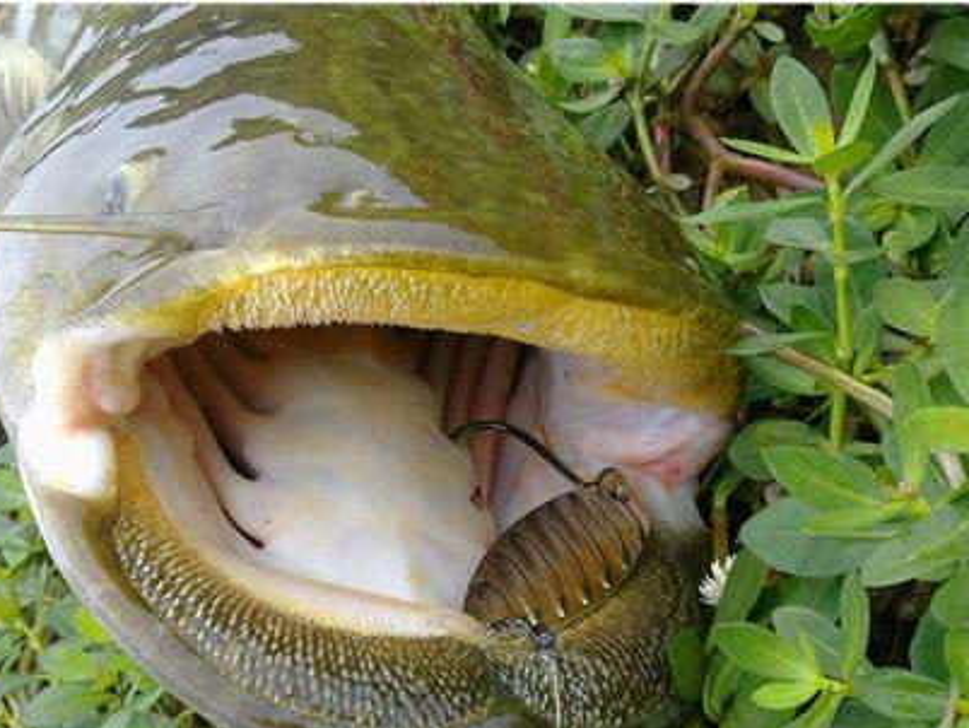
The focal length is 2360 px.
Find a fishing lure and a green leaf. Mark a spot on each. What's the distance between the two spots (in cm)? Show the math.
Fishing lure: pixel (558, 548), depth: about 62.5 cm
Green leaf: pixel (801, 546), depth: about 60.6 cm
Difference in the image plane: about 6.1 cm
Depth difference = 62.5 - 60.6 = 1.9 cm
Straight-line distance = sqrt(difference in the image plane^2 + depth difference^2) = sqrt(6.1^2 + 1.9^2) = 6.4 cm
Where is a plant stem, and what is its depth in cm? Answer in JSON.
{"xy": [840, 307], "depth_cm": 61.3}
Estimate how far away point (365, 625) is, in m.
0.585
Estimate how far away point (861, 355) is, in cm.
61.6
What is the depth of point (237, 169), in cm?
57.9
